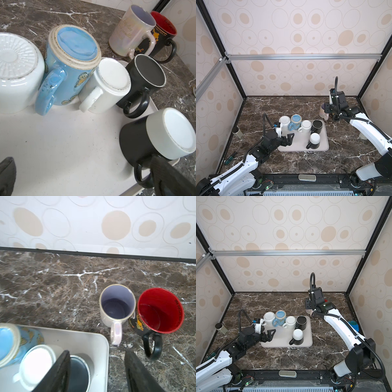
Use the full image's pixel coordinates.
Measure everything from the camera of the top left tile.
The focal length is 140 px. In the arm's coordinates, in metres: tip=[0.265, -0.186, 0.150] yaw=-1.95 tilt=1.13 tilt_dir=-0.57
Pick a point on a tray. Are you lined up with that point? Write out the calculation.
Tray: pixel (59, 145)
Going straight down, the gripper lands at: (46, 182)
Offset right in the picture ≈ 0.014 m
Offset up in the picture ≈ 0.050 m
Picture right, in the arm's axes = (cos(yaw), sin(yaw)) = (cos(-1.95), sin(-1.95)) = (-0.370, -0.929)
Picture up, in the arm's axes = (-sin(yaw), cos(yaw)) = (0.929, -0.370)
Move = offset right × picture right + offset up × picture up = 0.014 × (-0.370, -0.929) + 0.050 × (0.929, -0.370) = (0.041, -0.032) m
Goal = tip + move = (0.265, -0.186) + (0.041, -0.032) = (0.306, -0.218) m
Distance to move = √(0.041² + (-0.032)²) = 0.052 m
Lined up (within 0.02 m)? 0.052 ≥ 0.02, so no
